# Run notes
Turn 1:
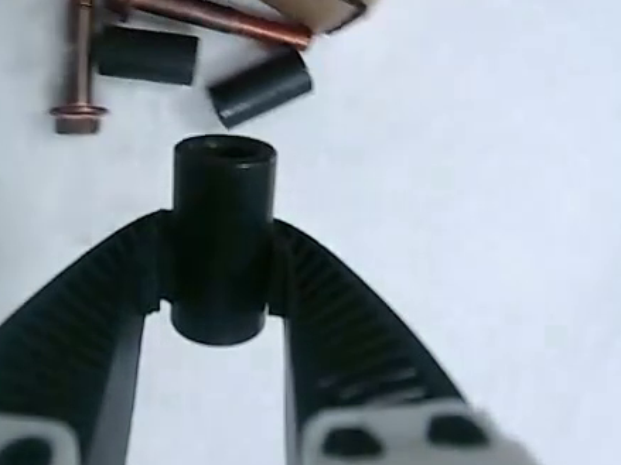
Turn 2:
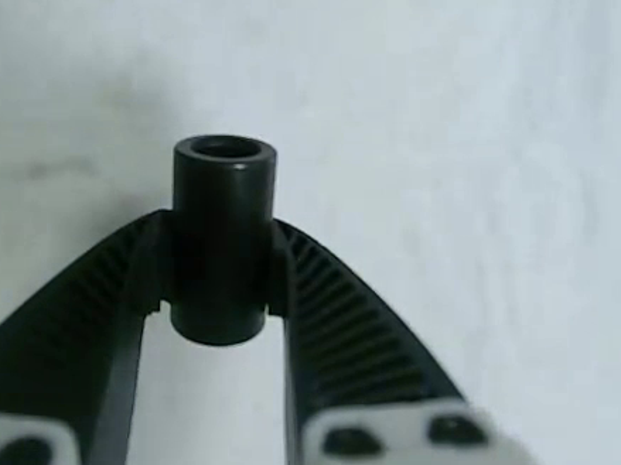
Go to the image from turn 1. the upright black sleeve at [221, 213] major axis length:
43 mm.
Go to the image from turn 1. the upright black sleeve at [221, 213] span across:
21 mm.
